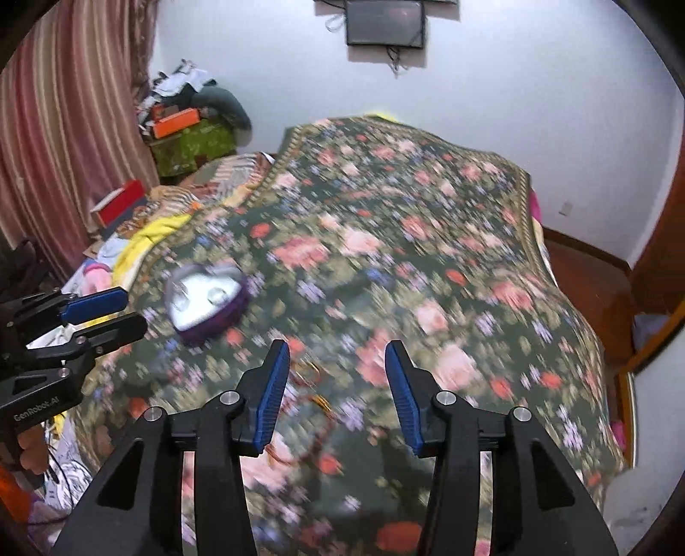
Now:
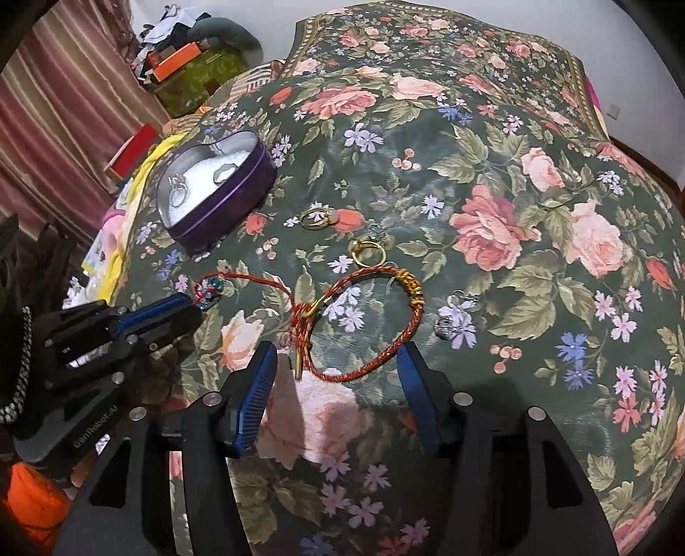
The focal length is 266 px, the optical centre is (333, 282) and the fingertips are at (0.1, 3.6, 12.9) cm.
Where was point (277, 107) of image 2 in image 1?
[257, 242]
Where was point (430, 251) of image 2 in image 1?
[343, 372]
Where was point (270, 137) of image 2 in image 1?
[249, 269]
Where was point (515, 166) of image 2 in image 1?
[410, 316]
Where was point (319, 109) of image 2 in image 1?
[286, 257]
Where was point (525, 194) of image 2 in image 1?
[414, 335]
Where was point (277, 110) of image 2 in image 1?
[256, 244]
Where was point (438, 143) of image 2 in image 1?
[359, 297]
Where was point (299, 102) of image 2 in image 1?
[273, 244]
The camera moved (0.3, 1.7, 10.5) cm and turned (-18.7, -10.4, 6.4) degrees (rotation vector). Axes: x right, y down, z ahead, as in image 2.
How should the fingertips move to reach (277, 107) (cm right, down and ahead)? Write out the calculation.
Match in image 1: (257, 242)
Lens distortion: too large to triangulate
Depth: about 21.5 cm
Right of the camera: about -5.5 cm
Down from the camera: about -17.2 cm
Offset = (right, down, depth) - fingertips = (-5.5, -17.2, 21.5) - (0.1, 3.6, 12.9) = (-5.6, -20.8, 8.6) cm
If I closed now, would that point be between the fingertips? no
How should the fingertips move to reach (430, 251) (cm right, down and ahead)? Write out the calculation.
Match in image 1: (343, 372)
Lens distortion: too large to triangulate
Depth: about 14.3 cm
Right of the camera: about 5.5 cm
Down from the camera: about -1.8 cm
Offset = (right, down, depth) - fingertips = (5.5, -1.8, 14.3) - (0.1, 3.6, 12.9) = (5.4, -5.4, 1.4) cm
If I closed now, would that point be between the fingertips? no
